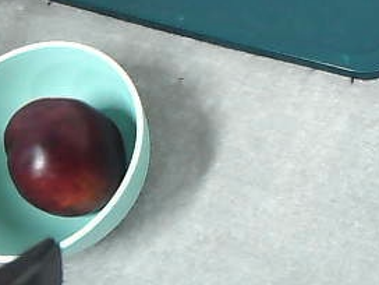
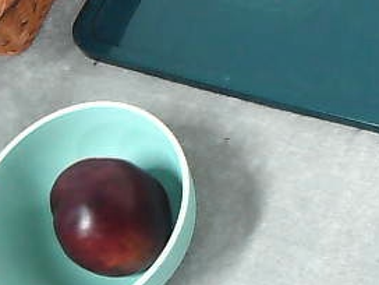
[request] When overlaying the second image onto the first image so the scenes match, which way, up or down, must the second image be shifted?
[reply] up
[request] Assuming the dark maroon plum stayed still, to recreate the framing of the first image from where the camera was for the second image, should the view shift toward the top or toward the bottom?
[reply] toward the bottom
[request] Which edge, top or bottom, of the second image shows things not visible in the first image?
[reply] top
